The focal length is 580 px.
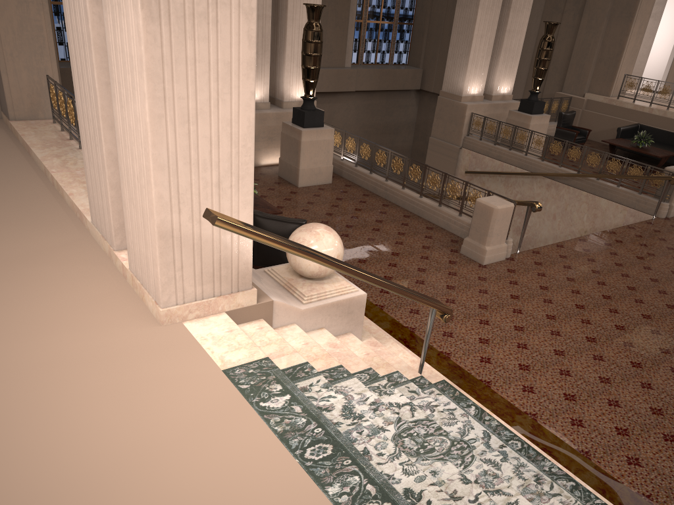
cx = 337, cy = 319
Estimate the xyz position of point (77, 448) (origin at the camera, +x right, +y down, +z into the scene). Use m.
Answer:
(-1.33, 0.66, 2.97)

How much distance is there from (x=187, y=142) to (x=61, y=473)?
2.02 meters

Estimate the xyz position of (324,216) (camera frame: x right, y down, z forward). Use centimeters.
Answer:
(-19, -159, 894)

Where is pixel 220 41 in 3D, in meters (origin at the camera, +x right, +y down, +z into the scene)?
(-0.68, -1.63, 3.39)

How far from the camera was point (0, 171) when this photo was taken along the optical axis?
648 centimetres

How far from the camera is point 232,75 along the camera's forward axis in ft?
11.6

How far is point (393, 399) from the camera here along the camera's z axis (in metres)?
4.19

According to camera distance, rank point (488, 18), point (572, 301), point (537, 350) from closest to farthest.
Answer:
point (537, 350) → point (572, 301) → point (488, 18)

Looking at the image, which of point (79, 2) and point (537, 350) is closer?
point (79, 2)

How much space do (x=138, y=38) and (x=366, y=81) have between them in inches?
691

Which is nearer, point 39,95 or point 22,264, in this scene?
point 22,264

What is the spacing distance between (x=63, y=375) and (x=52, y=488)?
924 millimetres

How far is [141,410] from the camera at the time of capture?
326 cm

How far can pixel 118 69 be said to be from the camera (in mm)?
3584

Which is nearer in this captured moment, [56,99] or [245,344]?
[245,344]

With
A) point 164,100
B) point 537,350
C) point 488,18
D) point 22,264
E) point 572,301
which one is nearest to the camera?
point 164,100

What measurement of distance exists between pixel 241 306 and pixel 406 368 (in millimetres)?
1579

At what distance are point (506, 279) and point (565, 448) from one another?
3175 mm

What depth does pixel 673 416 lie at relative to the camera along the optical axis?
5.29 m

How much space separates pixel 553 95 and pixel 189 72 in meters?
16.0

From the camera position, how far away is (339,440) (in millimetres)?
3196

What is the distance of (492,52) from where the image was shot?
13708 millimetres

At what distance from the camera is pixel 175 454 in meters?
3.00
